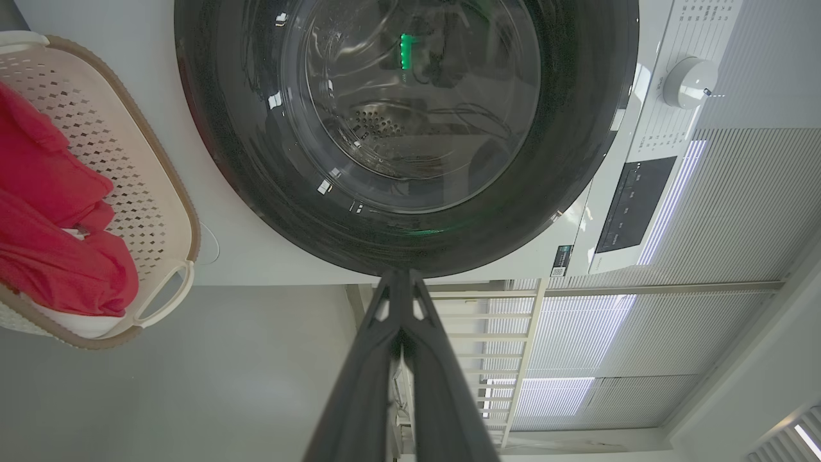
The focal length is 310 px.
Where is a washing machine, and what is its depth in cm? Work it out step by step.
Pixel: (446, 136)
Endpoints: (203, 142), (693, 142)
Span in the image = 693 - 203 = 490 px
Actual span ~ 63.3 cm
Distance = focal length * actual span / span in the image = 310 * 63.3 / 490 = 40.0 cm
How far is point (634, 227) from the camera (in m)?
0.485
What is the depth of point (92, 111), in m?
0.353
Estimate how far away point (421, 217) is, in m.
0.443
